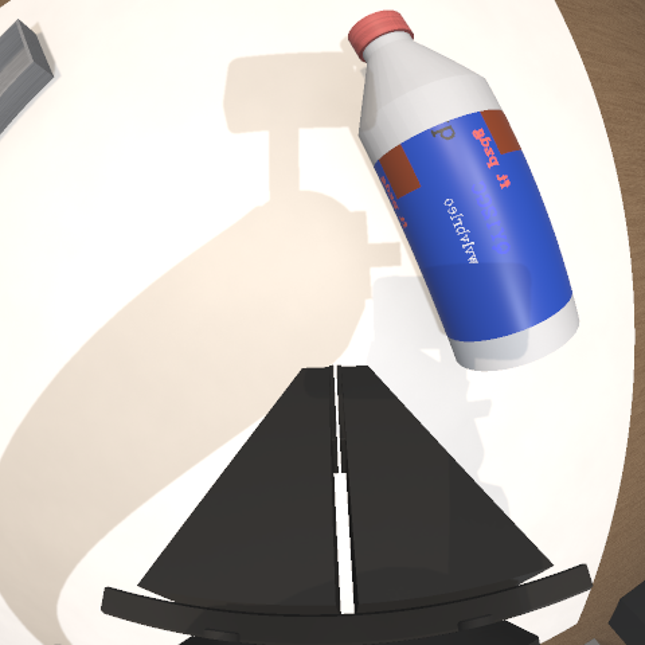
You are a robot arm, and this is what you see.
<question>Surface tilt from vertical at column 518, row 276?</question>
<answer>75 degrees</answer>
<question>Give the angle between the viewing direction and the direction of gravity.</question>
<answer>9 degrees</answer>
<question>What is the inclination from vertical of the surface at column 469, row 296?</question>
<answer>38 degrees</answer>
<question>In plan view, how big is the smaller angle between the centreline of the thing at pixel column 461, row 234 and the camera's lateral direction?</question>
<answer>65 degrees</answer>
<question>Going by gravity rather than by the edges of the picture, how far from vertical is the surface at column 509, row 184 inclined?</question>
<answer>85 degrees</answer>
